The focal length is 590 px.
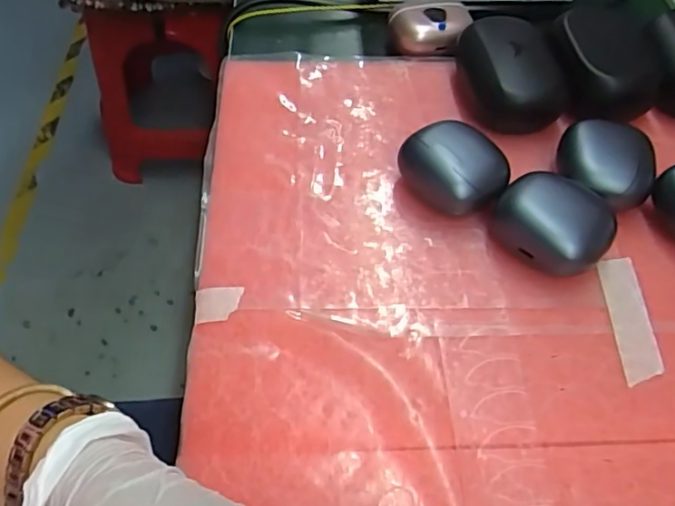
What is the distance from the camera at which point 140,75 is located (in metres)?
1.47

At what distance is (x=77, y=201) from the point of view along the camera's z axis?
1.28 metres

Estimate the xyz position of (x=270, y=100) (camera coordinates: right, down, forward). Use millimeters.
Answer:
(-43, -99, 380)

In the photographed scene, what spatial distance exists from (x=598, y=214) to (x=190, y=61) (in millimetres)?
1294

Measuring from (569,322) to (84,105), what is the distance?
1375mm

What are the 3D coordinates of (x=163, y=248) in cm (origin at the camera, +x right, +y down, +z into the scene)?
(-35.0, -1.0, 117.9)

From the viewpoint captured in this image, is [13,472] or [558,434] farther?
[558,434]

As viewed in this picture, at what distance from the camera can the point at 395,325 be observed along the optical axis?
0.28 meters

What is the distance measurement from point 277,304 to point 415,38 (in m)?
0.22

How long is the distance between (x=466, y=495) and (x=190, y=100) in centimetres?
141.8

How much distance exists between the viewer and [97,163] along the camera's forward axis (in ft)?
4.29

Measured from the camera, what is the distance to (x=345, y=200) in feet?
1.08

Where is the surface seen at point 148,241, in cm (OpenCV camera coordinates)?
(-38.6, -2.3, 119.6)

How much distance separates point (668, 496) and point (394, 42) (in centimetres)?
31.8

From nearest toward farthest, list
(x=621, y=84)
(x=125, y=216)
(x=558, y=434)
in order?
(x=558, y=434) < (x=621, y=84) < (x=125, y=216)

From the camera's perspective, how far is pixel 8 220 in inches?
50.30

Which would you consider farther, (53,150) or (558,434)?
(53,150)

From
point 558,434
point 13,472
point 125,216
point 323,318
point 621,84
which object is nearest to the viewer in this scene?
point 13,472

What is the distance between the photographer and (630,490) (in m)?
0.24

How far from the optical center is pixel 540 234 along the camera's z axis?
292 millimetres

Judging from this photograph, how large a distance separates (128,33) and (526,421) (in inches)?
38.53

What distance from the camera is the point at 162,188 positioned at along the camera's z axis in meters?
1.25

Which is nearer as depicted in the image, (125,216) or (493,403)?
(493,403)
